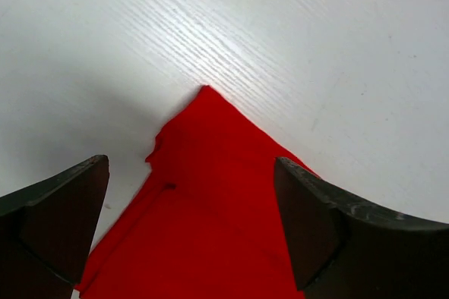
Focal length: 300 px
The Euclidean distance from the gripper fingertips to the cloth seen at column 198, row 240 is 6.4 in.
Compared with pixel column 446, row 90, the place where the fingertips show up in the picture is lower.
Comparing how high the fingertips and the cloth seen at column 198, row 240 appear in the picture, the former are higher.
